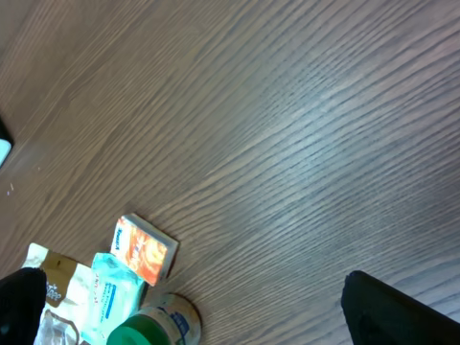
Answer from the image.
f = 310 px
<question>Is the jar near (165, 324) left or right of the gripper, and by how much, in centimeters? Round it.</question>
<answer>My estimate is 3 centimeters left.</answer>
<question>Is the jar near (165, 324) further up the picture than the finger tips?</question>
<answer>No.</answer>
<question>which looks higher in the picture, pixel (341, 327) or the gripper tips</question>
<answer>The gripper tips are higher in the picture.</answer>
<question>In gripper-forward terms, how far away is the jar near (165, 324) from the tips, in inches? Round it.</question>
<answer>I'd say 6 inches.</answer>
